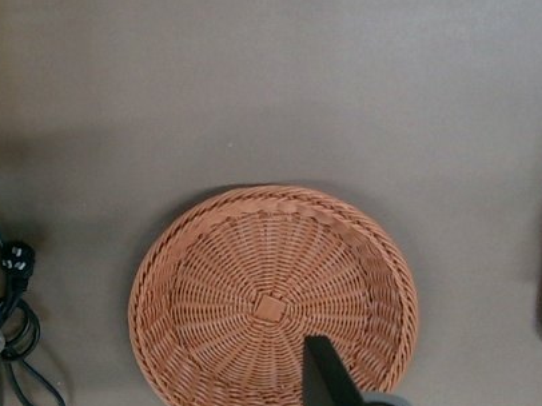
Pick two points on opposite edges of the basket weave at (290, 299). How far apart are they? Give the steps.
Real span ~ 28.9 cm
Edges: (152, 385), (389, 238)
Apparent span = sqrt((389 - 152)**2 + (385 - 238)**2) = 279 px
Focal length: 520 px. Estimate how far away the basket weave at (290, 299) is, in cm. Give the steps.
Distance = focal length * real span / apparent span = 520 * 28.9 / 279 = 53.9 cm
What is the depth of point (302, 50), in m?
0.513
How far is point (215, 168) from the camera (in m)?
0.543
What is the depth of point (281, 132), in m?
0.533
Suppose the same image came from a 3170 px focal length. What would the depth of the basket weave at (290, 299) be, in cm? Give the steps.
Distance = focal length * real span / apparent span = 3170 * 28.9 / 279 = 328.4 cm
